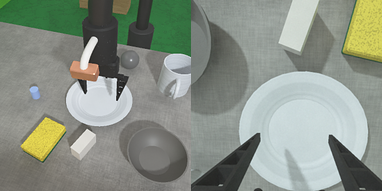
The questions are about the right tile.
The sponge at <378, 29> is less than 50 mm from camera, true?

No.

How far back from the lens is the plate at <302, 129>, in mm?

Its depth is about 179 mm.

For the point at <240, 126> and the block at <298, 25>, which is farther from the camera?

The point at <240, 126> is the farther one.

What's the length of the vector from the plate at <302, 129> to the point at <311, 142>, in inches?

I get 1 in.

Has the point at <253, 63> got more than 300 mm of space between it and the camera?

No.

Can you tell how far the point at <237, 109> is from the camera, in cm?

19 cm, roughly.

